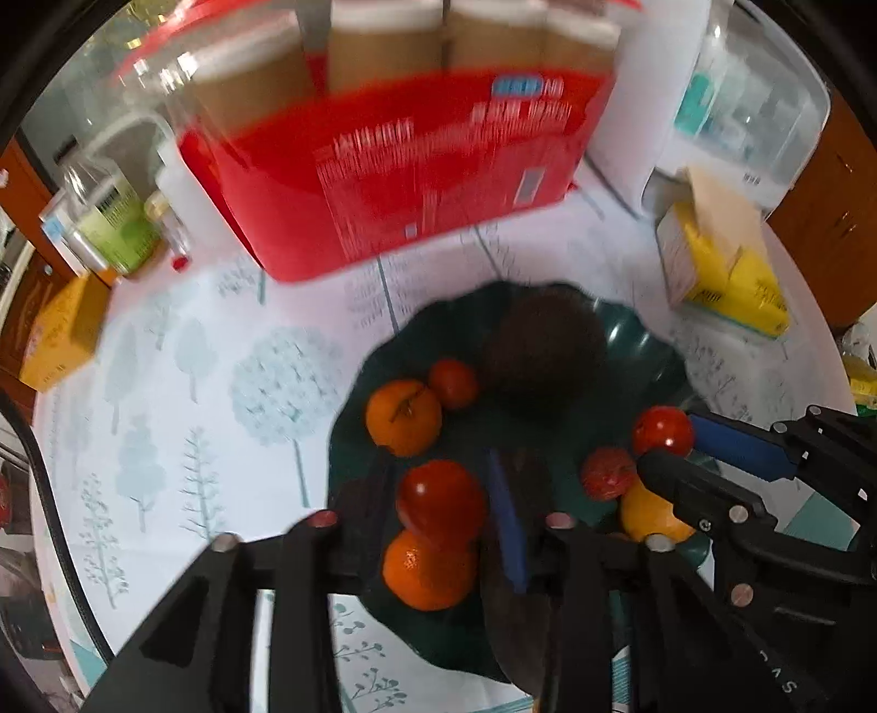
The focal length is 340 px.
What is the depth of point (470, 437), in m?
0.189
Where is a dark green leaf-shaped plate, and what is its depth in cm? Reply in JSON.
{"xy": [644, 372], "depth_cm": 19.4}
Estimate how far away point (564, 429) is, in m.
0.189
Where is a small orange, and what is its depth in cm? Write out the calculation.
Position in the image: (403, 414)
Opposite edges: (403, 379), (403, 457)
Size in the image = 457 − 379 = 78 px
Real size ≈ 3.9 cm
Depth = focal length × real size / size in the image = 340 × 3.9 / 78 = 17.0 cm
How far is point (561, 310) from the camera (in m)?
0.161
